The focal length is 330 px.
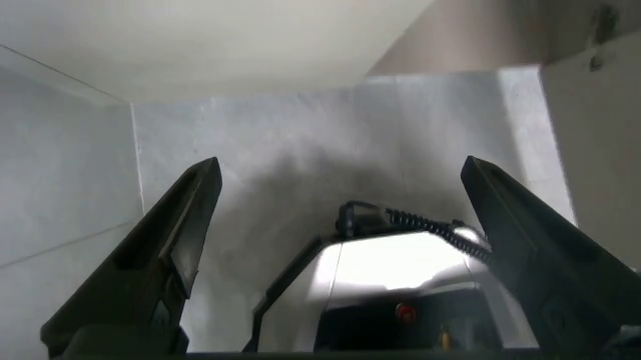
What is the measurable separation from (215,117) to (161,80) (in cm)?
25.8

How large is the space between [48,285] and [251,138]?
0.412 m

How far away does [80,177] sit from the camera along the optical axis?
48.3cm

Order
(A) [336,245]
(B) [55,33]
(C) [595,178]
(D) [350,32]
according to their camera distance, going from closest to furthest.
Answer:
(B) [55,33] < (D) [350,32] < (A) [336,245] < (C) [595,178]

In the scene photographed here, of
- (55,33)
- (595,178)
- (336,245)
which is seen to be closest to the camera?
(55,33)

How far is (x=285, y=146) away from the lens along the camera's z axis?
70.0 centimetres

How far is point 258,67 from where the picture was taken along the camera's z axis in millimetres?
414

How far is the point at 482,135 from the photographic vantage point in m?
0.755

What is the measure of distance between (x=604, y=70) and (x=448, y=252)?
1.285 ft

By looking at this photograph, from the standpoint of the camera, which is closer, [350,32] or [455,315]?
[350,32]

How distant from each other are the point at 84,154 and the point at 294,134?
1.227ft

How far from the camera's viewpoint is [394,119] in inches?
28.65

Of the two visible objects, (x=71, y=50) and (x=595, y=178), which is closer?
(x=71, y=50)

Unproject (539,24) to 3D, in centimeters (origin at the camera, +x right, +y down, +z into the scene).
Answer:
(43.3, -31.0, 62.7)

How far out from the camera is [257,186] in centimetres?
69.6

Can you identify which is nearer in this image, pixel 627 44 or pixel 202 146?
pixel 627 44

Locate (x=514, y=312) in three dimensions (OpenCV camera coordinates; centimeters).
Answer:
(30.7, 20.1, 50.2)

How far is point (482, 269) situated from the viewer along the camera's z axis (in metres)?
0.498

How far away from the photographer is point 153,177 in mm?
662

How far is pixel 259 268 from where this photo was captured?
70.3 centimetres

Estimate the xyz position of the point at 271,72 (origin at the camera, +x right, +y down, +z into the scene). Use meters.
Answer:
(-0.061, -0.150, 0.441)

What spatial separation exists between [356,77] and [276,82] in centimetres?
13.2

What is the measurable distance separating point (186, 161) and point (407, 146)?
1.561 feet
